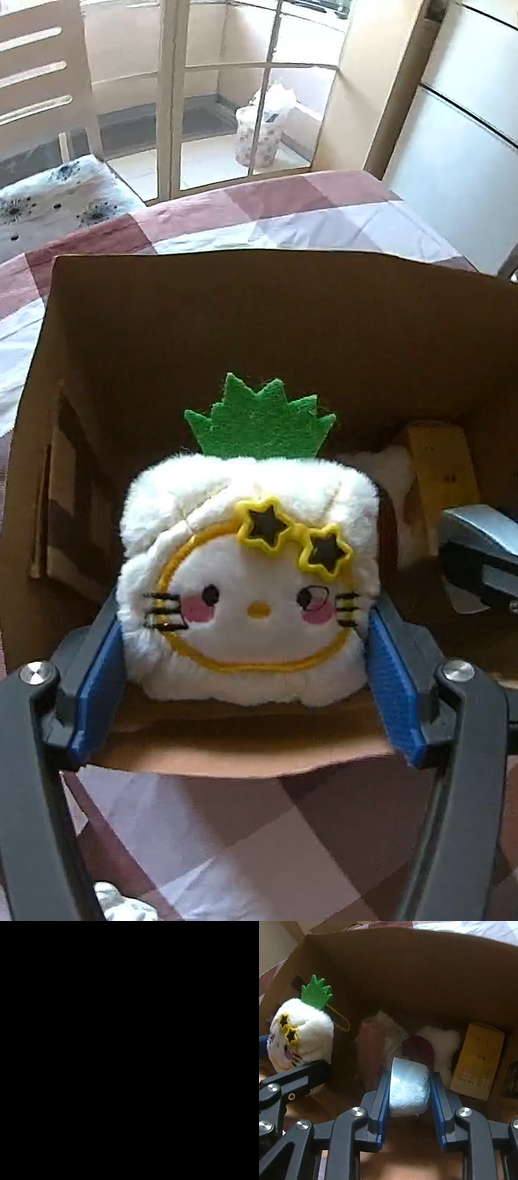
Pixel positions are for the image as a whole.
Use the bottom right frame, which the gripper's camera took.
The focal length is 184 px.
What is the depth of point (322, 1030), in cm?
11.1
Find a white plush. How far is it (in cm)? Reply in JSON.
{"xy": [441, 1043], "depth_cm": 19.9}
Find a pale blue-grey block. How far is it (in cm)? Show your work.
Pixel: (409, 1084)
Edge pixels: (389, 1087), (430, 1089)
Size in the image = sqrt((430 - 389)**2 + (1089 - 1087)**2) = 41 px
True size ~ 2.4 cm
Distance = focal length * true size / size in the image = 184 * 2.4 / 41 = 10.8 cm
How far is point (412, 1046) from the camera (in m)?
0.197
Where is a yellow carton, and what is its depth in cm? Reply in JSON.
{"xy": [479, 1057], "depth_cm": 18.8}
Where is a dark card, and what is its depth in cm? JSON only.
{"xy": [517, 1074], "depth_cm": 12.1}
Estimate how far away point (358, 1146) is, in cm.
6.6
